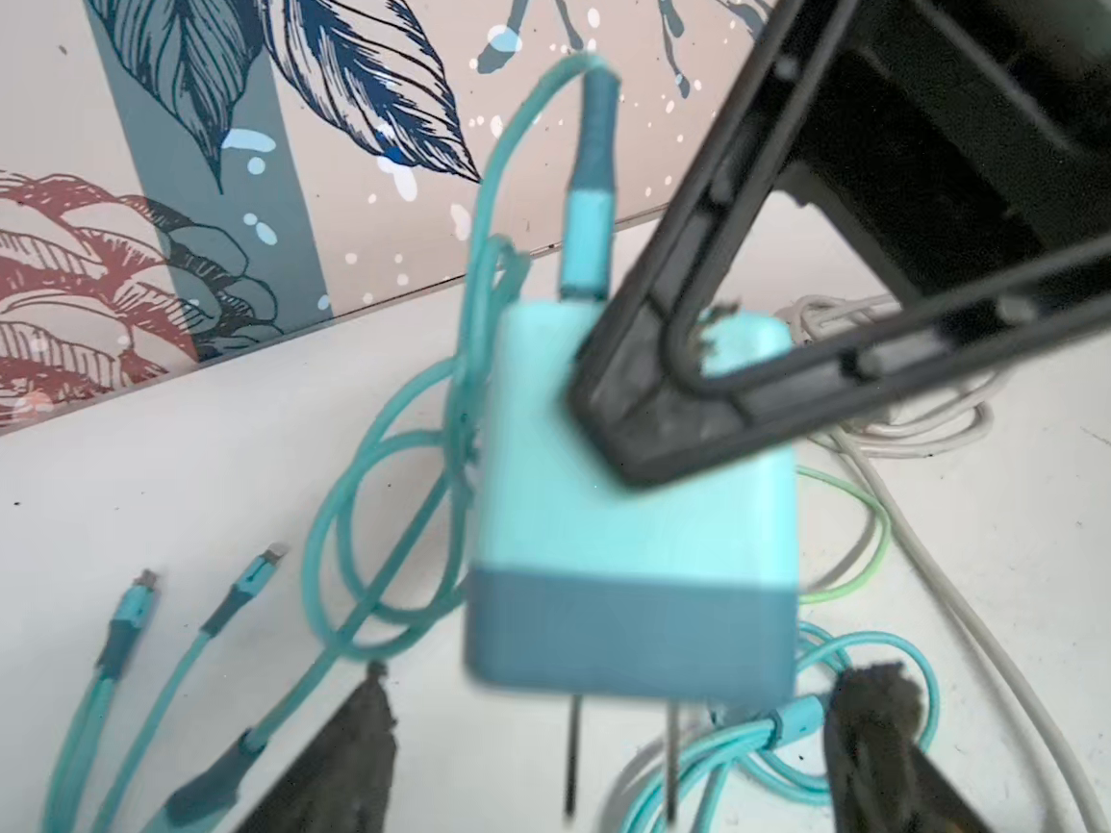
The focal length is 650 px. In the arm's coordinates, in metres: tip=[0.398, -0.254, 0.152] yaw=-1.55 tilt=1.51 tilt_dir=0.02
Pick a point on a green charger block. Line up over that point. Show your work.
Green charger block: at (629, 591)
Going straight down, the gripper lands at: (598, 710)
Error right in the image ≈ 0.003 m
Error up in the image ≈ -0.004 m
Image right, in the arm's axes = (cos(yaw), sin(yaw)) = (cos(-1.55), sin(-1.55)) = (0.021, -1.000)
Image up, in the arm's axes = (-sin(yaw), cos(yaw)) = (1.000, 0.021)
Move = error right × image right + error up × image up = 0.003 × (0.021, -1.000) + (-0.004) × (1.000, 0.021) = (-0.004, -0.003) m
Goal = tip + move = (0.398, -0.254) + (-0.004, -0.003) = (0.394, -0.257) m
Length of the move = √((-0.004)² + (-0.003)²) = 0.005 m
Lined up before moving (within 0.02 m)? 0.005 < 0.02, so yes
